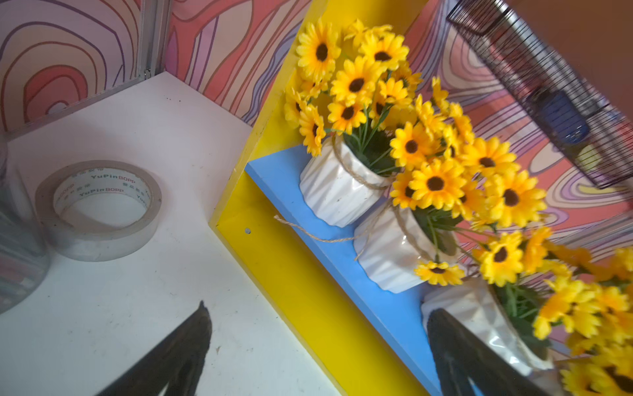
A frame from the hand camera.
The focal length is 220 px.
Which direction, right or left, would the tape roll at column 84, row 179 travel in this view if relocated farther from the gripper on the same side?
left
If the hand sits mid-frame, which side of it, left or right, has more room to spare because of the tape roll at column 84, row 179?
right
